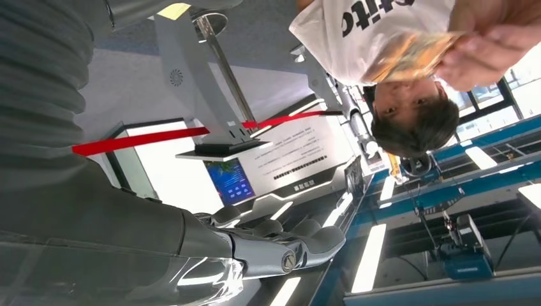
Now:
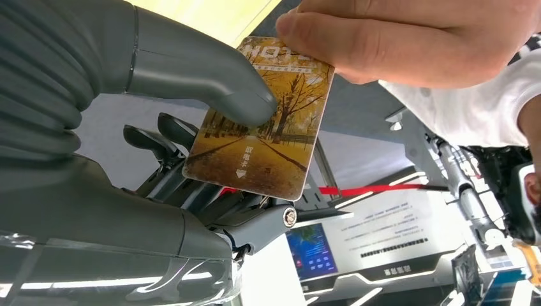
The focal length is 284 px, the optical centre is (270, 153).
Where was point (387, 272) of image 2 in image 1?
[296, 188]
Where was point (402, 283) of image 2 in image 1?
[308, 194]
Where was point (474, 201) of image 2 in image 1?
[360, 121]
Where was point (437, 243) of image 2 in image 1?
[334, 158]
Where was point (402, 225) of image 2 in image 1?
[307, 147]
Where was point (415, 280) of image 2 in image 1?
[317, 190]
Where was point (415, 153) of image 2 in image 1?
[316, 83]
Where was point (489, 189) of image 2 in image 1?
[368, 110]
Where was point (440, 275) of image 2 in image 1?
[336, 183]
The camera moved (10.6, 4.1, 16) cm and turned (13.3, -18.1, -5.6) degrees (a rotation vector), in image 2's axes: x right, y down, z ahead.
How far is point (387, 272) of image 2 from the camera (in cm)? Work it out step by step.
In image 1: (296, 188)
Lens distortion: small
With the camera's turn undone = (296, 188) rotated by (-13.3, 18.1, 5.6) degrees = (390, 273)
Disparity in x = 390 - 387 = 3 px, too small to triangulate
Depth: about 720.6 cm
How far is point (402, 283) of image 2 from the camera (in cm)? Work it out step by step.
In image 1: (308, 194)
Lens distortion: small
With the camera's turn undone = (308, 194) rotated by (-13.3, 18.1, 5.6) degrees = (405, 283)
Disparity in x = 405 - 402 = 3 px, too small to triangulate
Depth: about 689.7 cm
